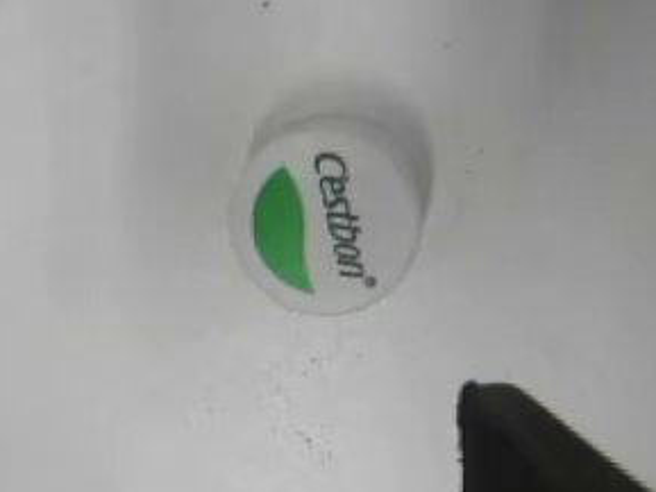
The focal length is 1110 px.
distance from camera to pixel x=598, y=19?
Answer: 17.7 centimetres
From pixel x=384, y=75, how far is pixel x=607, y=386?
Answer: 6.3 centimetres
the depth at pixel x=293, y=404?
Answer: 20.1 centimetres
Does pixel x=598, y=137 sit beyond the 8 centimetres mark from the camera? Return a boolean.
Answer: true
